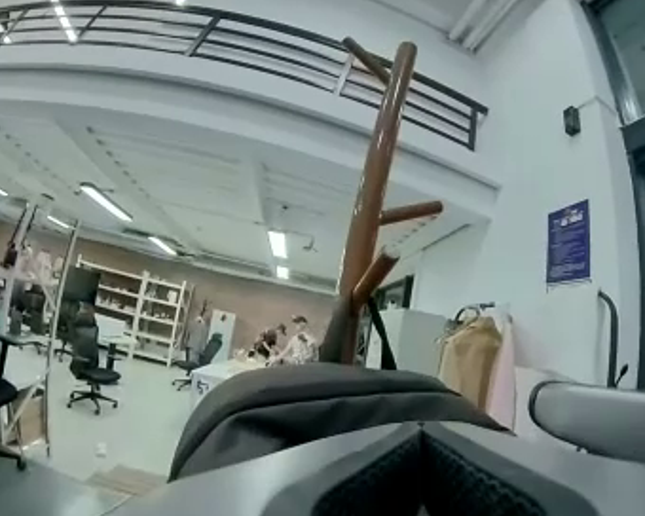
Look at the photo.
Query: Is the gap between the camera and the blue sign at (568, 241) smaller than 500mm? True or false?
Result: False.
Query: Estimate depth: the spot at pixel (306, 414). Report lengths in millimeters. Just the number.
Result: 172
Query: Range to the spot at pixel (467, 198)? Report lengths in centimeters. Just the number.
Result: 203.3
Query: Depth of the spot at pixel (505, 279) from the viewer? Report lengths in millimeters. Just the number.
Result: 1663
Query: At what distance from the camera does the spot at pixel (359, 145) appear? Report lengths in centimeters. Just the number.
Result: 200.8
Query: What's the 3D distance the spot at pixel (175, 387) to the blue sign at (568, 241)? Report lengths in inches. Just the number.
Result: 224.3
